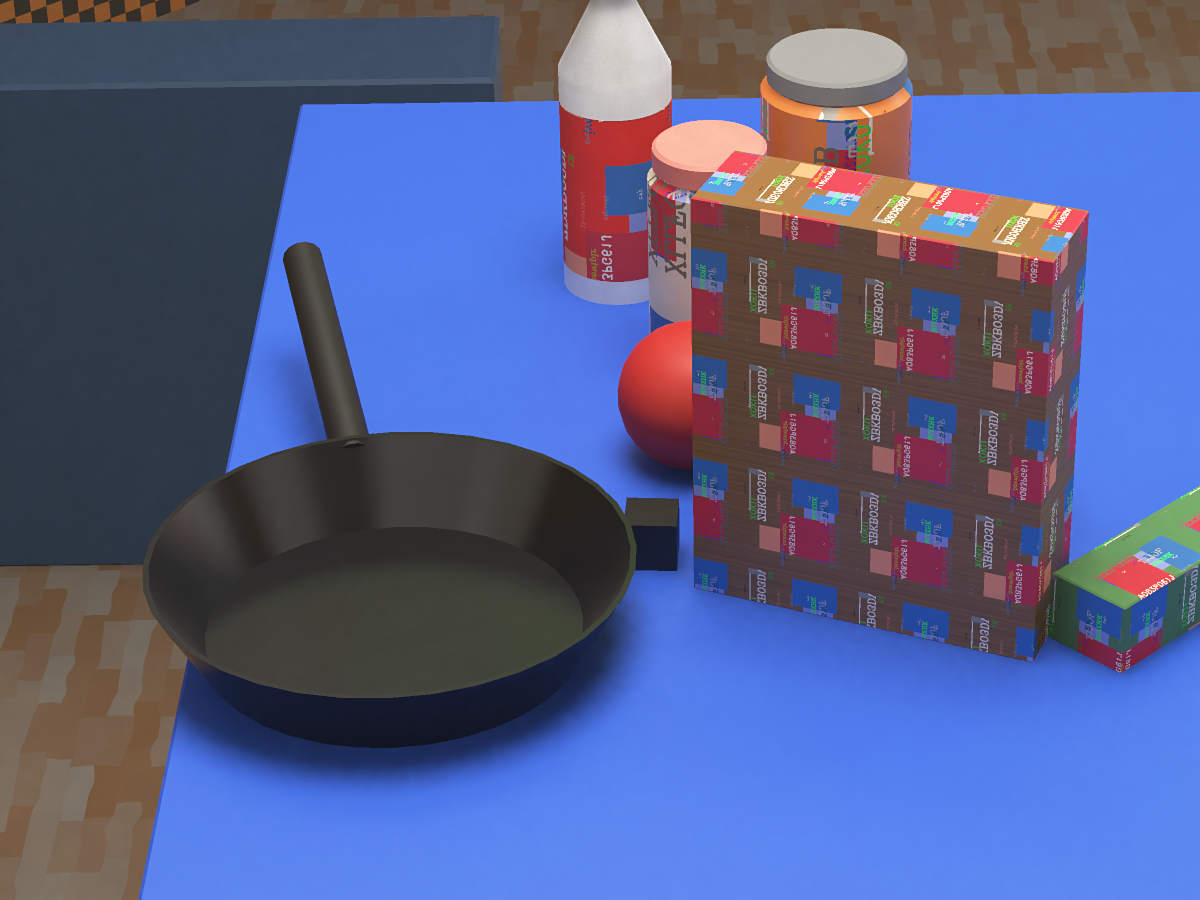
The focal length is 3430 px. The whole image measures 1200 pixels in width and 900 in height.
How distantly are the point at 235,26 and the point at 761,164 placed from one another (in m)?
1.61

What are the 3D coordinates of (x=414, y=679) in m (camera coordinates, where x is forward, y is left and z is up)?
(1.648, 0.089, -0.110)

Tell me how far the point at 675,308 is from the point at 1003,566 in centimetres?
30.2

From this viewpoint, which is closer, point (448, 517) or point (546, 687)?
point (546, 687)

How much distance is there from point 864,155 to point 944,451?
14.02 inches

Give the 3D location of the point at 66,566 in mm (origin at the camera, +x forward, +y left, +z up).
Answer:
(3327, 517, -113)

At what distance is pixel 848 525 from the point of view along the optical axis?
166.0cm

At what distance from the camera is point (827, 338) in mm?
1613

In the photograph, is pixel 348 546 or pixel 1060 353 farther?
pixel 348 546

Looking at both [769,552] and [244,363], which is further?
[244,363]

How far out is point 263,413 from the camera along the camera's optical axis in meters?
1.88

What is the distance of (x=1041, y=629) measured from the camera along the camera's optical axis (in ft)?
5.44

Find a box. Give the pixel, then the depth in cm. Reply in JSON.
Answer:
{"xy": [884, 399], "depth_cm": 161.7}

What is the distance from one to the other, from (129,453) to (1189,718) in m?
1.80

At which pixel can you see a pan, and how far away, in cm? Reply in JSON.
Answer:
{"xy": [386, 569], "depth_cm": 173.2}

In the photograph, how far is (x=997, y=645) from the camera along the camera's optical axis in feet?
5.44

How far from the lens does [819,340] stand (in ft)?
5.30

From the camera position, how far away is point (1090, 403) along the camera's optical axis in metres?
1.87

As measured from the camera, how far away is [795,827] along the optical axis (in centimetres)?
154.7
